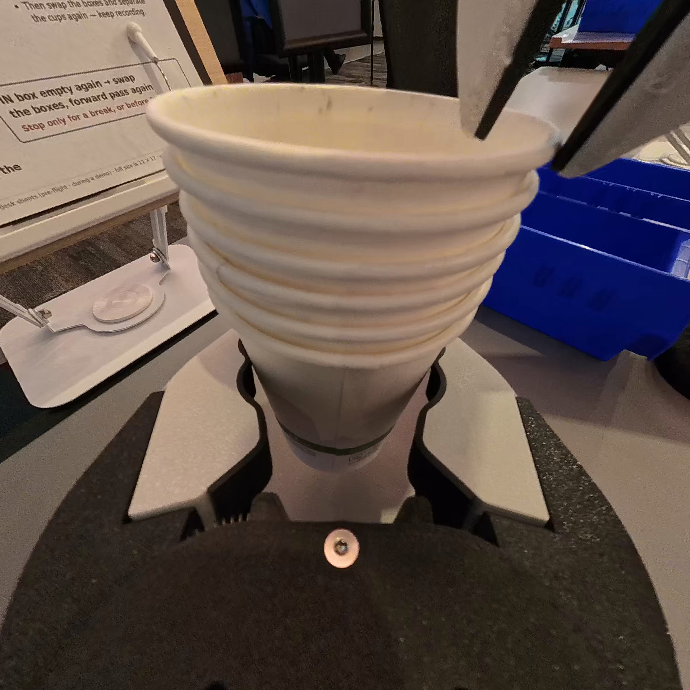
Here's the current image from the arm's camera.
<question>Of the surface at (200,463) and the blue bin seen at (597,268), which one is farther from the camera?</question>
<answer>The blue bin seen at (597,268).</answer>
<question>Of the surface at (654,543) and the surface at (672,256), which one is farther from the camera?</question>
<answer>The surface at (672,256).</answer>
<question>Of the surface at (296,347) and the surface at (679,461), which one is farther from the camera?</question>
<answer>The surface at (679,461).</answer>
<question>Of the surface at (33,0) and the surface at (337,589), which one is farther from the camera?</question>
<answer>The surface at (33,0).</answer>
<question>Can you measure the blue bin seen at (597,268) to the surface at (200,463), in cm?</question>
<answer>29.1 cm.</answer>
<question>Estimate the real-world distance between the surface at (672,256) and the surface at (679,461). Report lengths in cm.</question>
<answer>21.1 cm.</answer>
